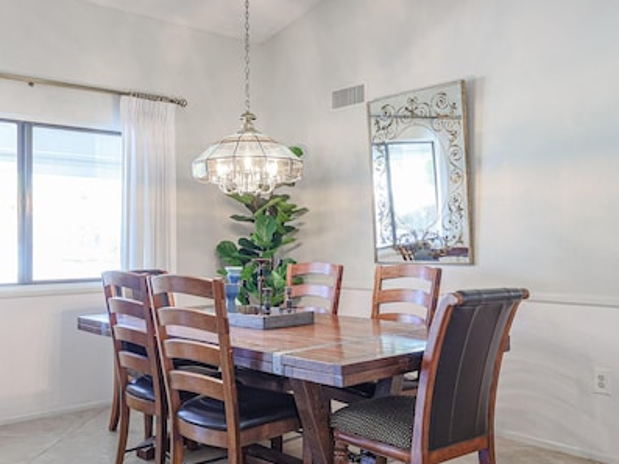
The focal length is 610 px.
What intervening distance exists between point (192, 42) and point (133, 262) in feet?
6.30

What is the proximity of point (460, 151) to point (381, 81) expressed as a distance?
0.92 metres

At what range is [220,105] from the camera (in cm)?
522

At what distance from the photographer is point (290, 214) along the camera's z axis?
501cm

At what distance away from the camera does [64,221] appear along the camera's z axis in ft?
14.4

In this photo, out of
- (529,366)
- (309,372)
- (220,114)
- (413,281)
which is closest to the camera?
(309,372)

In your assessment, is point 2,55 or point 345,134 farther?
point 345,134

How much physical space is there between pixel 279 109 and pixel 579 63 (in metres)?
2.60

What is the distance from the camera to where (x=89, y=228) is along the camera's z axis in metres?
4.50

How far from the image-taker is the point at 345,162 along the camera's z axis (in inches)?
190

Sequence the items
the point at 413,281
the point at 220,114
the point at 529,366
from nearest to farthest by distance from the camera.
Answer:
1. the point at 529,366
2. the point at 413,281
3. the point at 220,114

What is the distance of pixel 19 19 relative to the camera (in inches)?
161

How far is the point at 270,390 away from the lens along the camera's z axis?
9.28 feet

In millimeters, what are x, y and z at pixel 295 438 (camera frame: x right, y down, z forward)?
(-85, 1235, 3612)

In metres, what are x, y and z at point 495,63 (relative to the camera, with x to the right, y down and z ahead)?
(1.14, -1.04, 3.86)

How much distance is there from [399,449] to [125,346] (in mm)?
1780

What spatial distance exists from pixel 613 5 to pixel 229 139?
7.06ft

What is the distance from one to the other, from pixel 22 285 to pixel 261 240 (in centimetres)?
179

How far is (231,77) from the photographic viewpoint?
17.4 feet

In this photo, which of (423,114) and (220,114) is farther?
(220,114)

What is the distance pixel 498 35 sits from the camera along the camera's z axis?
12.6ft

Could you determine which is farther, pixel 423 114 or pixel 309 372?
pixel 423 114

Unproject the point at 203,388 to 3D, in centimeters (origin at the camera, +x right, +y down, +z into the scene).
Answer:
(-42, 63, 240)
